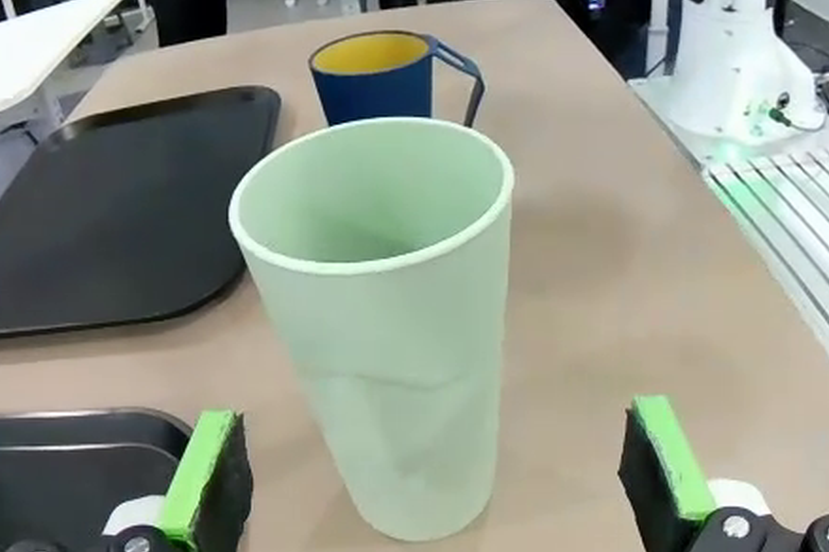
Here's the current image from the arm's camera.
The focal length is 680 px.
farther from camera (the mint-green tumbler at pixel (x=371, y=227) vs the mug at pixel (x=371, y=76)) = The mug.
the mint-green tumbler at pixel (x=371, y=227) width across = 7 cm.
